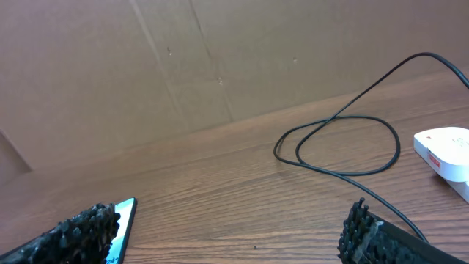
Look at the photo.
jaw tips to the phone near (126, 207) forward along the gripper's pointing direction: 0.27 m.
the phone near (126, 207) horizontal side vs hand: Left.
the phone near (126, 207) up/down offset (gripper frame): Down 0.25 m.
